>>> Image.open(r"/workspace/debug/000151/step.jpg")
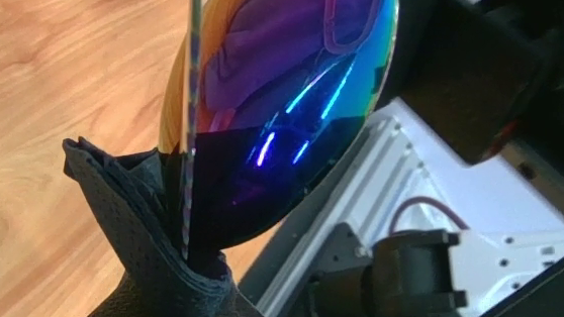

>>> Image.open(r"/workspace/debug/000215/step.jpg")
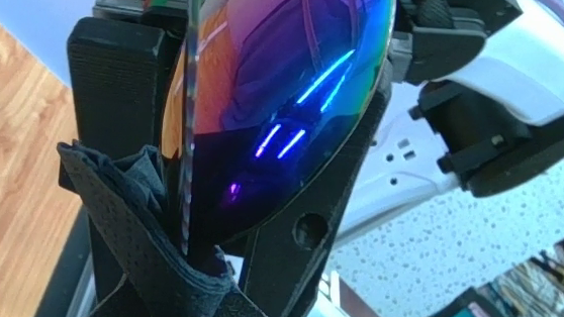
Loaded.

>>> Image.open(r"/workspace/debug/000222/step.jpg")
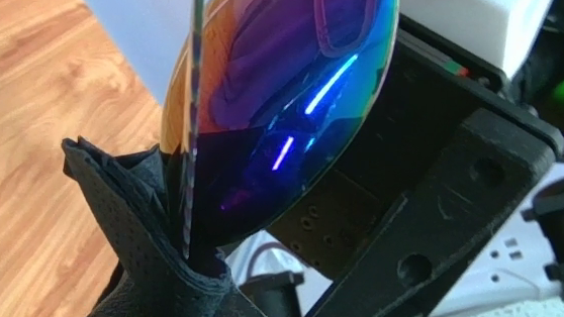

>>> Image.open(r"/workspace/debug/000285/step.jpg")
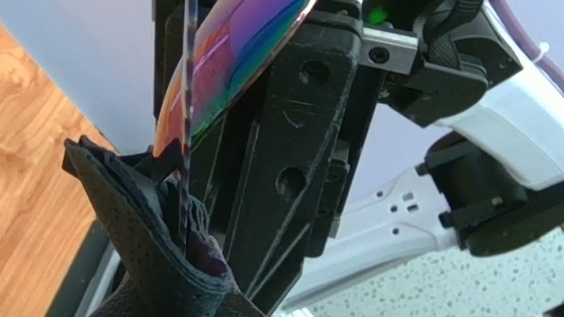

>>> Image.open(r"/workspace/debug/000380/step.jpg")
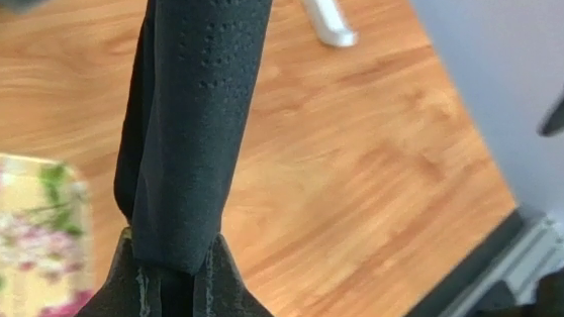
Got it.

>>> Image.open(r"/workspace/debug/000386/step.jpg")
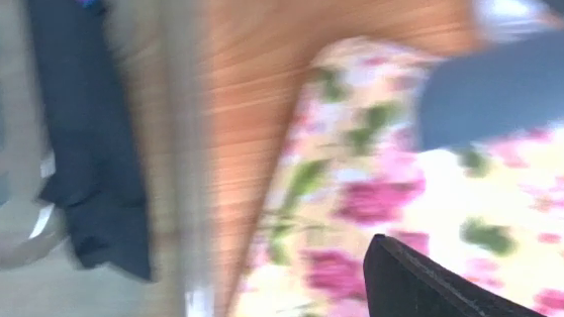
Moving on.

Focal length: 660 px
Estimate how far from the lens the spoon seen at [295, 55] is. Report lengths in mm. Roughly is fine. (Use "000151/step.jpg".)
The distance from the camera to the spoon seen at [295, 55] is 98 mm.
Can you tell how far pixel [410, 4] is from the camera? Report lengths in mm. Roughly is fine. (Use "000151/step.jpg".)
Pixel [410, 4] appears at a camera distance of 203 mm.
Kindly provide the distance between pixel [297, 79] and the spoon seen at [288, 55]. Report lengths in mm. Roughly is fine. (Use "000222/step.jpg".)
Going straight from pixel [297, 79] to the spoon seen at [288, 55] covers 4 mm.
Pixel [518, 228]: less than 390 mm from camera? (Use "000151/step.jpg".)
No
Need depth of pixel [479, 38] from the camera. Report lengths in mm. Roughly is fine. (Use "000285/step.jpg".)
Relative to the camera, pixel [479, 38] sits at a depth of 314 mm.
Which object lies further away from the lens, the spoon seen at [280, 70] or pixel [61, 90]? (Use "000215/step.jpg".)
Of the pair the spoon seen at [280, 70] and pixel [61, 90], the one farther out is pixel [61, 90].
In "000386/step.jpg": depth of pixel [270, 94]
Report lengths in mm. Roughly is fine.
Pixel [270, 94] has a depth from the camera of 395 mm.
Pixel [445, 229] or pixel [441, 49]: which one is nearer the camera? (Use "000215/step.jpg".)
Between pixel [445, 229] and pixel [441, 49], the lens is nearest to pixel [441, 49].
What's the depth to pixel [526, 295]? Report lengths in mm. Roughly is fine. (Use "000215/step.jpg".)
Measured from the camera, pixel [526, 295] is 4216 mm away.
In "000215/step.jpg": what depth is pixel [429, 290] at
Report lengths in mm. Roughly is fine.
The depth of pixel [429, 290] is 2820 mm.
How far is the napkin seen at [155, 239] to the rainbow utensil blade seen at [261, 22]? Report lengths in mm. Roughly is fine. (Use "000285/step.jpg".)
The napkin seen at [155, 239] and the rainbow utensil blade seen at [261, 22] are 41 mm apart.
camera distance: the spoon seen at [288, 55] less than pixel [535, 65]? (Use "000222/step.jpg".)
Yes
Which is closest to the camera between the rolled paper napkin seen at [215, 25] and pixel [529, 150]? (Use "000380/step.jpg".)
When the rolled paper napkin seen at [215, 25] and pixel [529, 150] are compared by distance to the camera, the closer is the rolled paper napkin seen at [215, 25].
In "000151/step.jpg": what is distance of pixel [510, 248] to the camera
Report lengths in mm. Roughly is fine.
Pixel [510, 248] lies at roughly 508 mm from the camera.
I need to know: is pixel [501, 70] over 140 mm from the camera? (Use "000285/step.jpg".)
Yes
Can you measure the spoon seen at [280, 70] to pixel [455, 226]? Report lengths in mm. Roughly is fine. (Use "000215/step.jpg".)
In the real scene, the spoon seen at [280, 70] and pixel [455, 226] are separated by 2686 mm, point to point.
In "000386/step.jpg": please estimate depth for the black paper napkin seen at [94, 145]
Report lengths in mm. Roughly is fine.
Along the camera's viewing axis, the black paper napkin seen at [94, 145] is 379 mm out.
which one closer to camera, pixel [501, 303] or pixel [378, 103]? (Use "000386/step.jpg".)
Of pixel [501, 303] and pixel [378, 103], the one in front from the camera's view is pixel [501, 303].
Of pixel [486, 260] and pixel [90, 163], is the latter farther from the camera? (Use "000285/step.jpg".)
No
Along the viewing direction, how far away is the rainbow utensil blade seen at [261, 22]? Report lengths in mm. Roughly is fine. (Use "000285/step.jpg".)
The camera is separated from the rainbow utensil blade seen at [261, 22] by 109 mm.
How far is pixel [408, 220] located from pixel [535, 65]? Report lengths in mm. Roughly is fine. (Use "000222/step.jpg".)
As the crow flies, pixel [408, 220] to pixel [535, 65] is 101 mm.
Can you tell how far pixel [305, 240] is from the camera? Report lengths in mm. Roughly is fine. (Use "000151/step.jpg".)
Pixel [305, 240] is at a depth of 650 mm.
